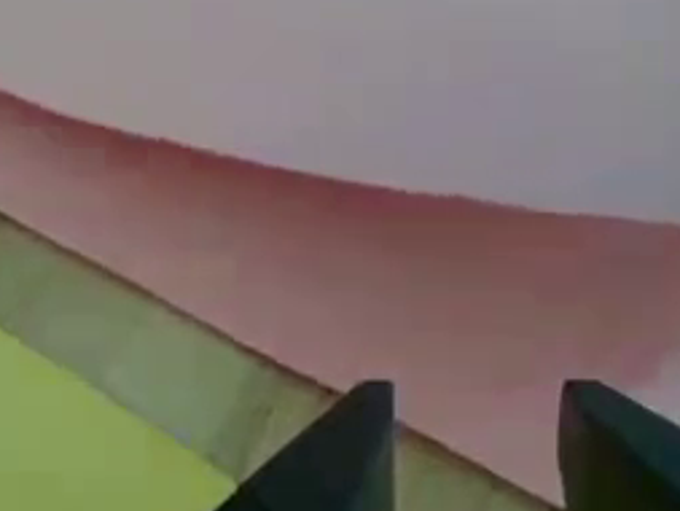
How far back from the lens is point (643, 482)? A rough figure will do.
about 8 centimeters
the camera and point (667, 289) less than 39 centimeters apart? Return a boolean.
true
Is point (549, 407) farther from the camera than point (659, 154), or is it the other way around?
point (659, 154)
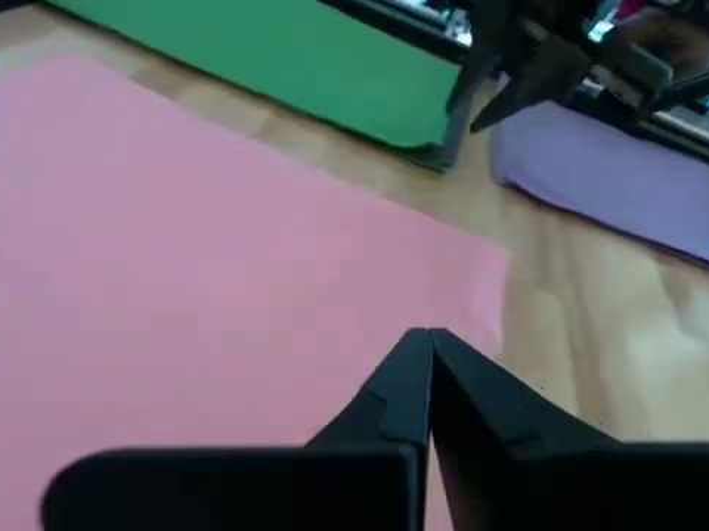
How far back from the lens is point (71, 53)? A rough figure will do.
about 32 centimeters
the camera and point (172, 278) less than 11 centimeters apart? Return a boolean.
false
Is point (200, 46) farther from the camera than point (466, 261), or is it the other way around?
point (200, 46)
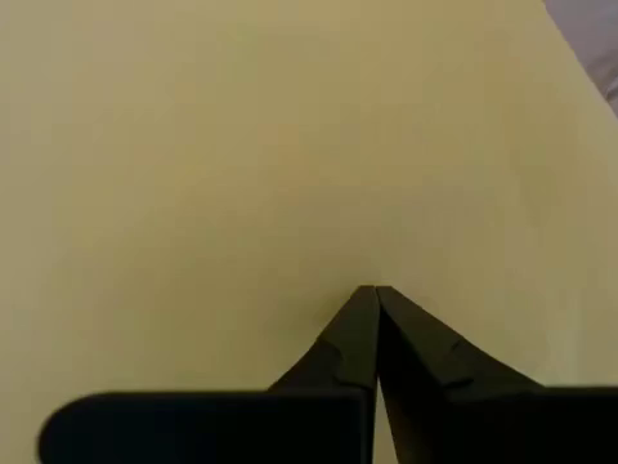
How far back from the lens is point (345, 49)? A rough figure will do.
about 11 centimeters
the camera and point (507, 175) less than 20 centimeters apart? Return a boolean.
true
